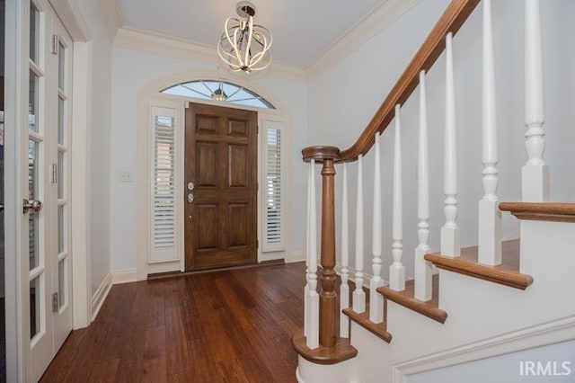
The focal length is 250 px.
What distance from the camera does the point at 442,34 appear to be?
87 cm

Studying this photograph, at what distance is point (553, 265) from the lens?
0.61m

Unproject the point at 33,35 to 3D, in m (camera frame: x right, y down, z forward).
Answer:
(-1.31, -0.80, 1.31)

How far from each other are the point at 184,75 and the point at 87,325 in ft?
8.47

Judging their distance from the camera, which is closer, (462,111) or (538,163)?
(538,163)

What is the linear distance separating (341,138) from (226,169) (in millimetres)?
1446

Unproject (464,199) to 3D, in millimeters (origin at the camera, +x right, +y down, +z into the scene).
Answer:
(1240, 53, 1781)

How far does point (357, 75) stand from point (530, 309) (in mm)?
2614

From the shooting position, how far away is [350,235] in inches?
109

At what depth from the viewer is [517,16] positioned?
5.04ft

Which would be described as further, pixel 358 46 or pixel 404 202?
pixel 358 46

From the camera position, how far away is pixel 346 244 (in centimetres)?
129

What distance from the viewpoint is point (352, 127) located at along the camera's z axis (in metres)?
2.79

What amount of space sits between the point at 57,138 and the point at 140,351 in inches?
55.3

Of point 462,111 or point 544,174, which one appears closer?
point 544,174

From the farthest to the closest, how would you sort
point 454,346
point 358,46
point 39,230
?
point 358,46 > point 39,230 > point 454,346

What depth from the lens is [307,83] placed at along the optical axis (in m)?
3.64

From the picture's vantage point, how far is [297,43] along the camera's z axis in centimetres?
299

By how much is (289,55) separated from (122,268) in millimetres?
3135

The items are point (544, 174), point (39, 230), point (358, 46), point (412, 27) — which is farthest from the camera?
point (358, 46)

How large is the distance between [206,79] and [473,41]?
2.67 meters

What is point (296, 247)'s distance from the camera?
355cm

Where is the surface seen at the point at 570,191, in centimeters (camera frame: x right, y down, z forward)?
(155, 0, 140)
